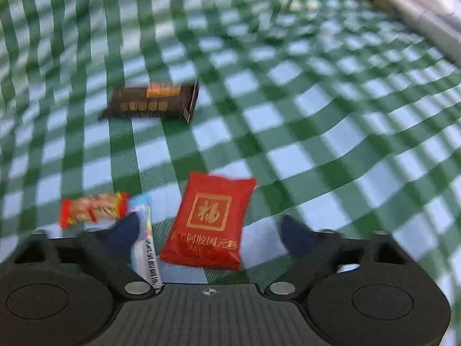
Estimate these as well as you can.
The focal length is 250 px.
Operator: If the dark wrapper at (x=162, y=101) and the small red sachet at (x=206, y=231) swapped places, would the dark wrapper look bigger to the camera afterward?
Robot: yes
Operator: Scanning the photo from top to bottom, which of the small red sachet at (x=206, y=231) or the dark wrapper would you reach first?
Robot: the dark wrapper
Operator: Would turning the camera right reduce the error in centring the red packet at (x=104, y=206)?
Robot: no
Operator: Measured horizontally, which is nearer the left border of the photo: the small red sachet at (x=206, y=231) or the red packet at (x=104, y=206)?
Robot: the red packet
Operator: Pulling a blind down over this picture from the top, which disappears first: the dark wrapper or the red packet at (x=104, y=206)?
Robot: the dark wrapper
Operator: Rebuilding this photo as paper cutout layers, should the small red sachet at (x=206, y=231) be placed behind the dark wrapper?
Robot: no
